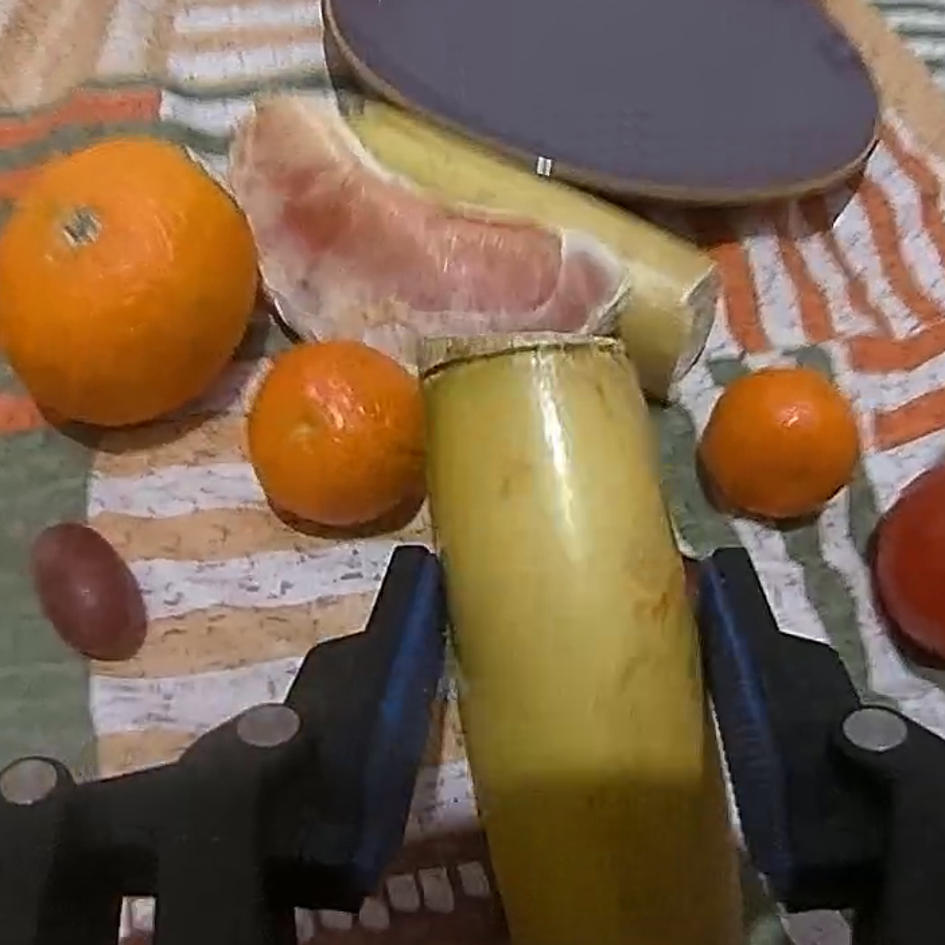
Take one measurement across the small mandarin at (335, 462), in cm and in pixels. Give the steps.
Physical span ≈ 3.8 cm
Endpoints: (335, 339), (335, 536)
Apparent span = 536 − 339 = 197 px
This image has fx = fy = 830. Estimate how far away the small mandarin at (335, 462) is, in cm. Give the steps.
Depth = focal length × physical span ÷ apparent span = 830 × 3.8 ÷ 197 = 16.0 cm
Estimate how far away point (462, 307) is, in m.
0.17
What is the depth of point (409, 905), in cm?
11.5
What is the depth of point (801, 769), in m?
0.07
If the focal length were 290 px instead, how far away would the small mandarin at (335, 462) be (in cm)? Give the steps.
Depth = focal length × physical span ÷ apparent span = 290 × 3.8 ÷ 197 = 5.6 cm
